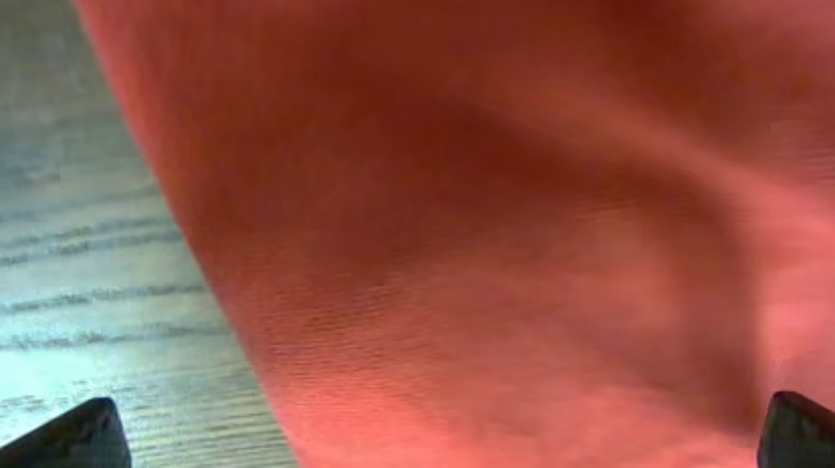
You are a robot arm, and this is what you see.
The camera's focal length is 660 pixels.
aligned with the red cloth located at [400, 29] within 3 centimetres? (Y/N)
N
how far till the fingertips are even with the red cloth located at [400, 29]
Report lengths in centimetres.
approximately 1.7 centimetres
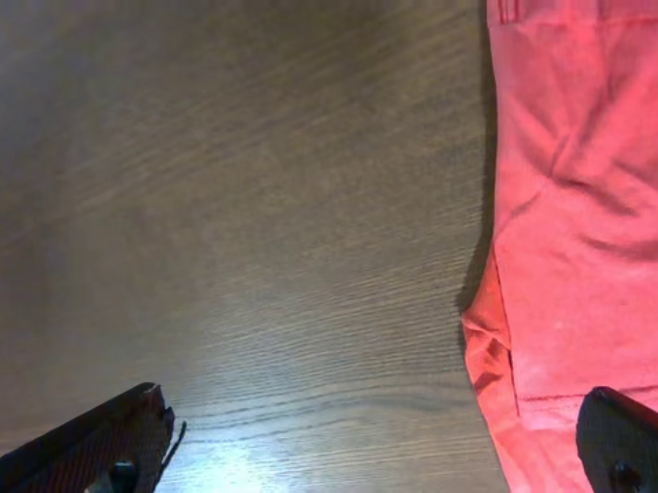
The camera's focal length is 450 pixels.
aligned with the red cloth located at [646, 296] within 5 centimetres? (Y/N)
N
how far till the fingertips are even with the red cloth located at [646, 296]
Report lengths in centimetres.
approximately 9.9 centimetres
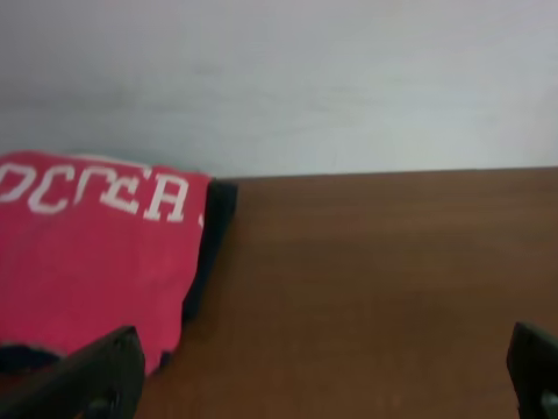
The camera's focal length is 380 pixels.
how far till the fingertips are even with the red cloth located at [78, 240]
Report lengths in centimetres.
approximately 20.4 centimetres
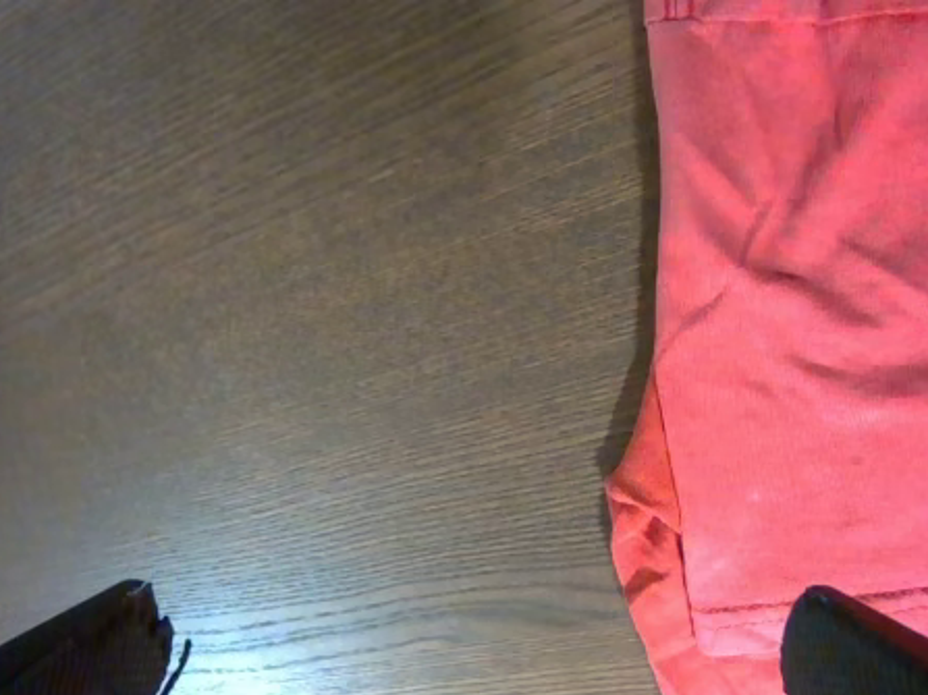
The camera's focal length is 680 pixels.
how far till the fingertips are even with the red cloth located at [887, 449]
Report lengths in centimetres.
approximately 9.4 centimetres
